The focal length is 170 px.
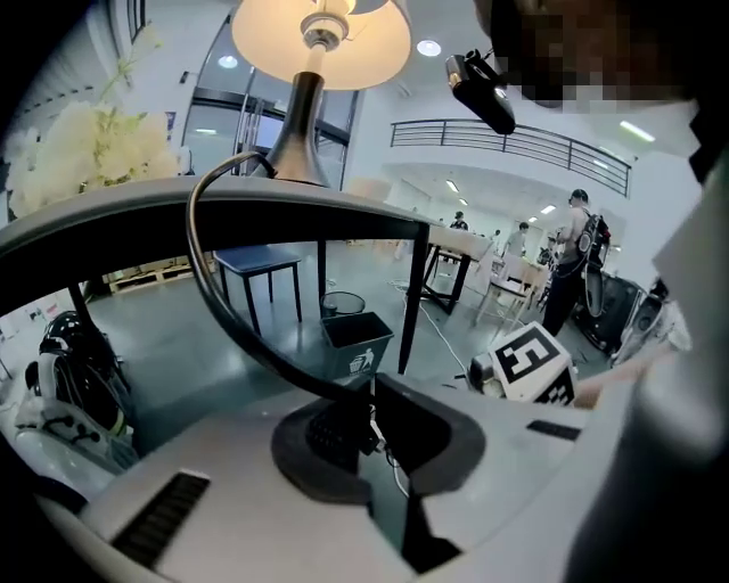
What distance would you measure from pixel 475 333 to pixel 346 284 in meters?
1.301

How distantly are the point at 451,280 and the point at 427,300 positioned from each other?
106.9cm

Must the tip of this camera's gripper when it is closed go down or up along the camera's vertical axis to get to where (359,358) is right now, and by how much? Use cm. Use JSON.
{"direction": "down", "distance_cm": 21.3}

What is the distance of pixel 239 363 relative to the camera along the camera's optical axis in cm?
68.4

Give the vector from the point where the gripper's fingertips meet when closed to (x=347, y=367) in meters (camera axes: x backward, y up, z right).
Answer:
(-0.520, -0.251, -0.084)

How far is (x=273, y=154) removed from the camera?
12.3 cm

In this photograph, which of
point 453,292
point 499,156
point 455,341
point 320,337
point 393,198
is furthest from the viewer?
point 393,198

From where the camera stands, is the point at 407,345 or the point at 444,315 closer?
the point at 407,345

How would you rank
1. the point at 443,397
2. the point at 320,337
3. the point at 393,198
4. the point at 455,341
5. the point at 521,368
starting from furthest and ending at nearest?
the point at 393,198
the point at 455,341
the point at 320,337
the point at 521,368
the point at 443,397

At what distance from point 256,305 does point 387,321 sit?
0.978 m

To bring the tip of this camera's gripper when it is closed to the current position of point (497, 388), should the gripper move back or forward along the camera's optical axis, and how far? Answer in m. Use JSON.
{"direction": "forward", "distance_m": 0.021}

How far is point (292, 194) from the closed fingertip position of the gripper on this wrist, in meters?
0.145

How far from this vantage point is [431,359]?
3.195 feet

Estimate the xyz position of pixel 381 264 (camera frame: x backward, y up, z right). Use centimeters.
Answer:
(-266.6, 37.5, 21.0)

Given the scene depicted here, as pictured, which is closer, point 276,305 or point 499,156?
point 276,305

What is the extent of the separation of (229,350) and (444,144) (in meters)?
5.360

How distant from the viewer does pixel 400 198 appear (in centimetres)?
524.5

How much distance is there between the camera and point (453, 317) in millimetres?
1509

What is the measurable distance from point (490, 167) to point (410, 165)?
209.2cm

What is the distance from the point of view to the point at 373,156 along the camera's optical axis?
12.606 ft

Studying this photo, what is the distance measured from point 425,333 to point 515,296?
0.842 metres

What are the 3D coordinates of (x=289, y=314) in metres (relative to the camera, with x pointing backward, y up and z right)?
(-1.115, -0.180, -0.532)

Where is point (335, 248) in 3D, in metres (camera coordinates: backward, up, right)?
(-3.165, 0.752, -0.604)

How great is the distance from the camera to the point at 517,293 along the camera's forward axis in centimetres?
116.3

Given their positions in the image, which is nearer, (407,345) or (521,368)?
(521,368)

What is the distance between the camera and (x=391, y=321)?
1277mm

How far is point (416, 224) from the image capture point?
1.459 ft
